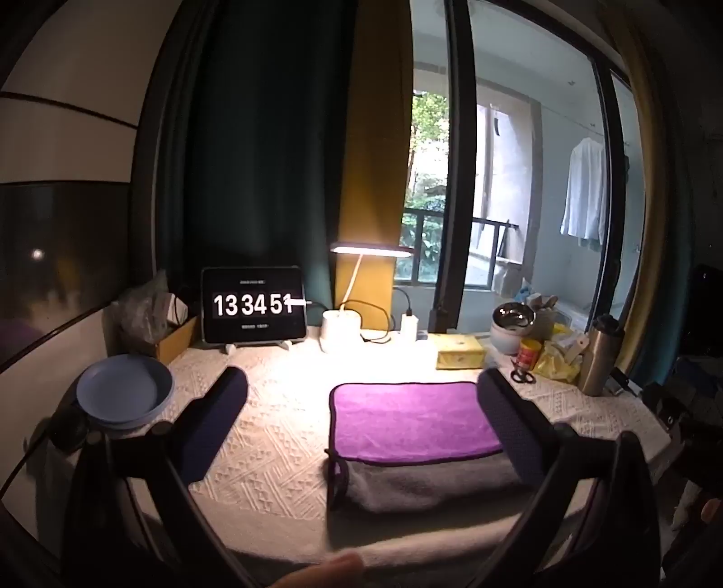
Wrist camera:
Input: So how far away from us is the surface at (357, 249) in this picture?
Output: 49.6 cm.
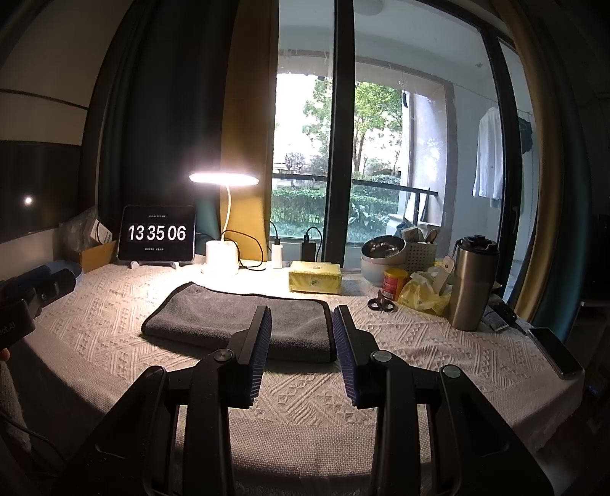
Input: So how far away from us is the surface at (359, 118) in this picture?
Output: 220.4 cm.
